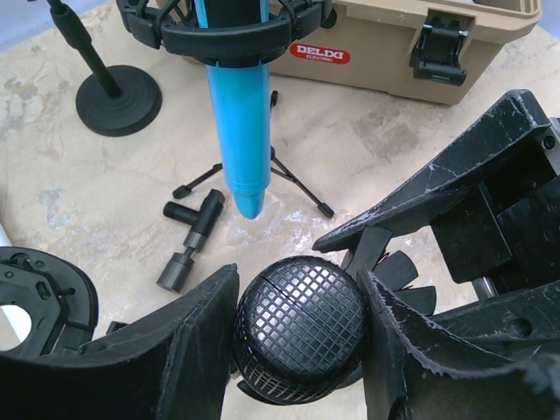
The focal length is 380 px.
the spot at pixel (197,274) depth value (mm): 454
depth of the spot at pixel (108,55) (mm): 575
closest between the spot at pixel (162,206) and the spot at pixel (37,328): spot at pixel (37,328)
